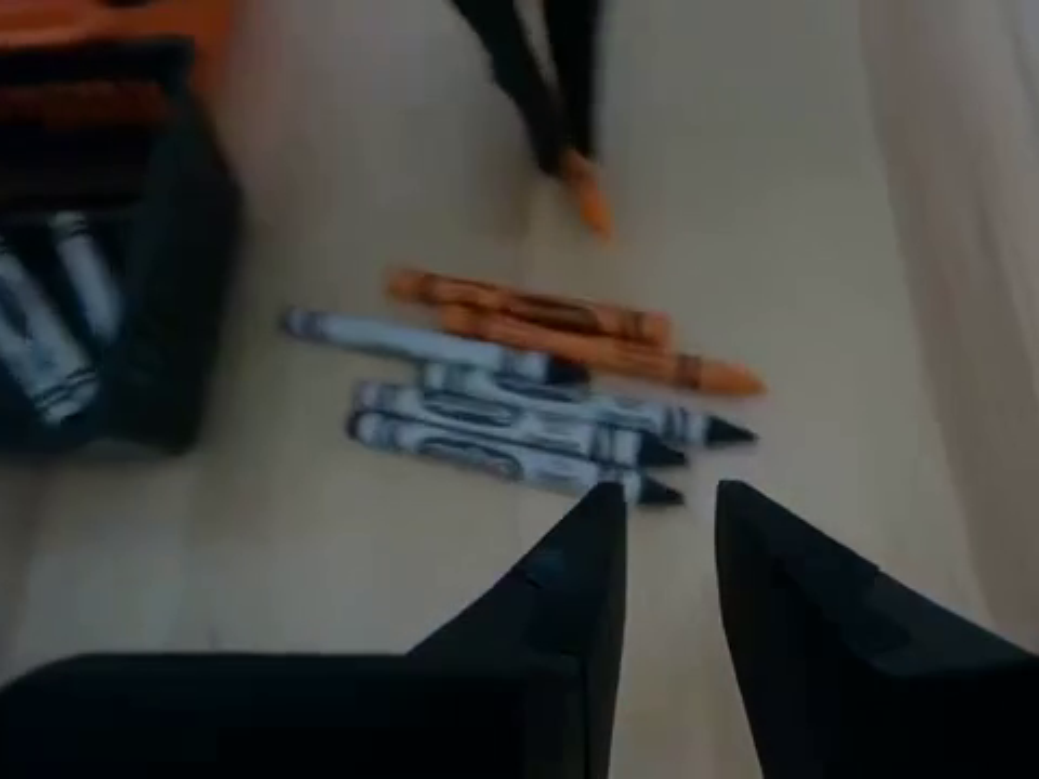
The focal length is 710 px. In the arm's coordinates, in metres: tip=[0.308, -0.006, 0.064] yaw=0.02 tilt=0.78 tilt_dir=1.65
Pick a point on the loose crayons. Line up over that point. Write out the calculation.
Loose crayons: pixel (533, 388)
Spot straight below the gripper: (665, 585)
Offset right in the image ≈ -0.034 m
Offset up in the image ≈ 0.050 m
Image right, in the arm's axes = (cos(yaw), sin(yaw)) = (cos(0.02), sin(0.02)) = (1.000, 0.020)
Image up, in the arm's axes = (-sin(yaw), cos(yaw)) = (-0.020, 1.000)
Move = offset right × image right + offset up × image up = -0.034 × (1.000, 0.020) + 0.050 × (-0.020, 1.000) = (-0.035, 0.049) m
Target = tip + move = (0.308, -0.006) + (-0.035, 0.049) = (0.273, 0.043) m
Length of the move = √((-0.035)² + 0.049²) = 0.060 m
Lined up already (within 0.02 m)? 0.060 ≥ 0.02, so no
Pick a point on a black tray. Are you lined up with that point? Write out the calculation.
Black tray: pixel (189, 258)
Spot straight below the gripper: (665, 585)
Offset right in the image ≈ -0.122 m
Offset up in the image ≈ 0.078 m
Image right, in the arm's axes = (cos(yaw), sin(yaw)) = (cos(0.02), sin(0.02)) = (1.000, 0.020)
Image up, in the arm's axes = (-sin(yaw), cos(yaw)) = (-0.020, 1.000)
Move = offset right × image right + offset up × image up = -0.122 × (1.000, 0.020) + 0.078 × (-0.020, 1.000) = (-0.124, 0.076) m
Target = tip + move = (0.308, -0.006) + (-0.124, 0.076) = (0.184, 0.070) m
Length of the move = √((-0.124)² + 0.076²) = 0.145 m
Lined up (within 0.02 m)? 0.145 ≥ 0.02, so no
